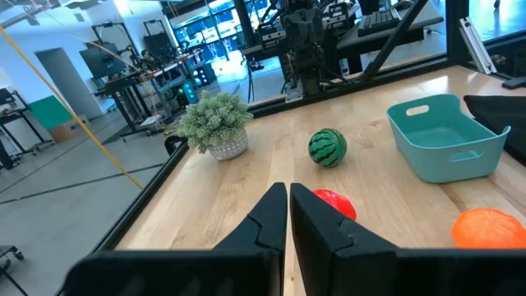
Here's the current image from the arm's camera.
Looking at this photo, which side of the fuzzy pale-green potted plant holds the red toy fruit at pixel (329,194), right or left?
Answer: Right.
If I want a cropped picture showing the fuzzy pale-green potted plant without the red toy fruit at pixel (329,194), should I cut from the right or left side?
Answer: Right.
